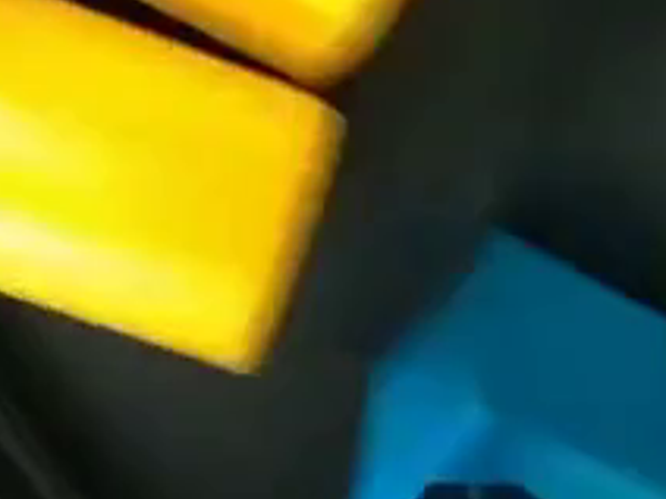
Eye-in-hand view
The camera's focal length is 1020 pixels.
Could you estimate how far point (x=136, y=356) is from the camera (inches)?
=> 5.7 inches
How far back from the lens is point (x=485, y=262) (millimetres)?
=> 121 millimetres
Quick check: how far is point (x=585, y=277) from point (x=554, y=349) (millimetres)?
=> 14 millimetres
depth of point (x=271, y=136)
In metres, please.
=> 0.092 metres
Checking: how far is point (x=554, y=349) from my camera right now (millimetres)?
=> 109 millimetres
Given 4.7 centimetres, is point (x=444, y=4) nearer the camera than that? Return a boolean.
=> false
